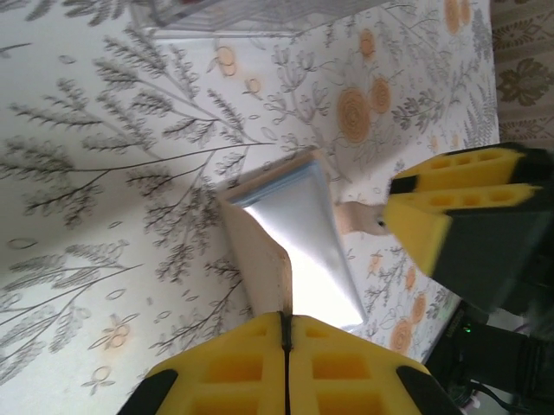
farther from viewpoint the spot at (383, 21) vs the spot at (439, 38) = the spot at (439, 38)
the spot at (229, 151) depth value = 0.165 m
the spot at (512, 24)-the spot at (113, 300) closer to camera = the spot at (113, 300)
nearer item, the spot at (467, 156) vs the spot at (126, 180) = the spot at (126, 180)
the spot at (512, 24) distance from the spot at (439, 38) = 0.242 m
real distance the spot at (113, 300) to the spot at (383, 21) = 0.261 m
